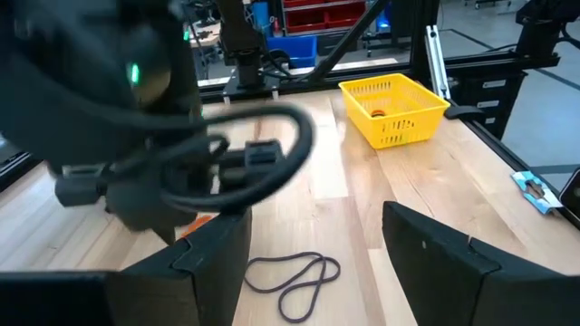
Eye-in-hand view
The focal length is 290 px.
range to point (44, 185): 17.8 in
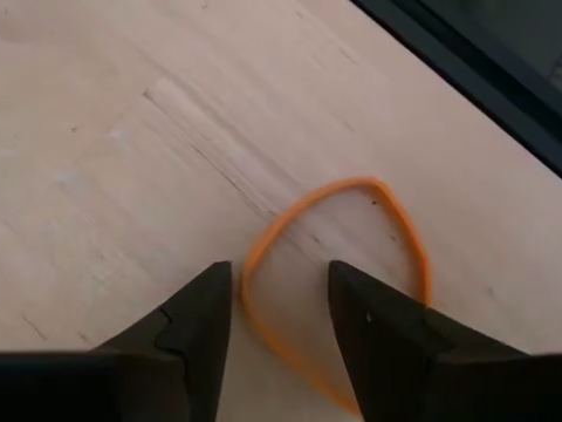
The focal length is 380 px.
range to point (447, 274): 4.2 in
